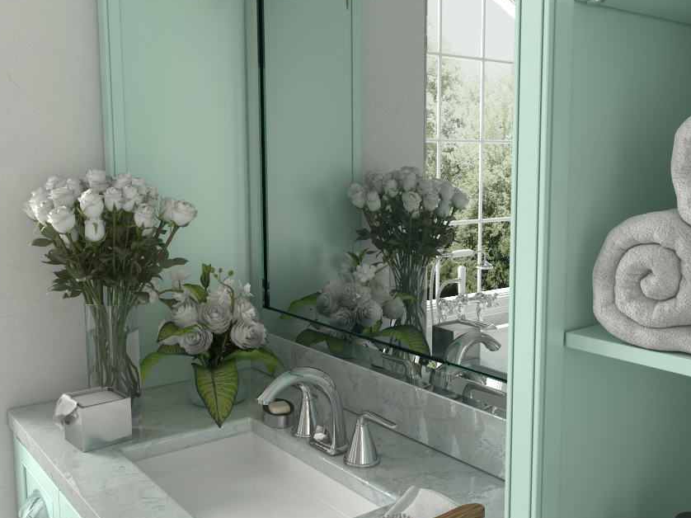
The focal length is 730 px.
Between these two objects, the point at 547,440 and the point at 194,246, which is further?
the point at 194,246

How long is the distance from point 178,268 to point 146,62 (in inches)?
23.5

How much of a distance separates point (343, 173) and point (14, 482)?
1231mm

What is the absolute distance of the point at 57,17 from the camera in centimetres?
197

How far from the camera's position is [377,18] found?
1.74 m

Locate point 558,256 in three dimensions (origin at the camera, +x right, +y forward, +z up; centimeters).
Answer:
(26, 87, 0)

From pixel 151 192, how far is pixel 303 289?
19.9 inches

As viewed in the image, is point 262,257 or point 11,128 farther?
point 262,257

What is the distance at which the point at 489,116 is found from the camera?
1.48 metres

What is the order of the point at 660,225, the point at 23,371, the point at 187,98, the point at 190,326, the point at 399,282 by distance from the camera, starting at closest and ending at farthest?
the point at 660,225, the point at 399,282, the point at 190,326, the point at 23,371, the point at 187,98

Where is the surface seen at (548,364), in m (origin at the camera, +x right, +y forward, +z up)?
(0.25, 0.88, -0.13)

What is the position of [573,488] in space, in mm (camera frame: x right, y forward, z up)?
(296, 944, -298)

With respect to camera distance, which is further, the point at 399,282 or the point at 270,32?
the point at 270,32

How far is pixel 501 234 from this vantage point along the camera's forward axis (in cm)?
148

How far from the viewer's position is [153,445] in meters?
1.77

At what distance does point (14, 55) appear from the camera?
1.92 m

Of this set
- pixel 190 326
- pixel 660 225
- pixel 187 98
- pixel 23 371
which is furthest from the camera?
pixel 187 98

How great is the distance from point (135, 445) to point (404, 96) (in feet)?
3.39

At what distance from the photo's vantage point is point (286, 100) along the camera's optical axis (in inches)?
82.5

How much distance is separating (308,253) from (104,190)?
58 cm

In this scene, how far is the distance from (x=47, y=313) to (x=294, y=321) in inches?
26.7

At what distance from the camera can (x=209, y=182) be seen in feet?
7.27

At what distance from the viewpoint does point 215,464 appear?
6.16ft
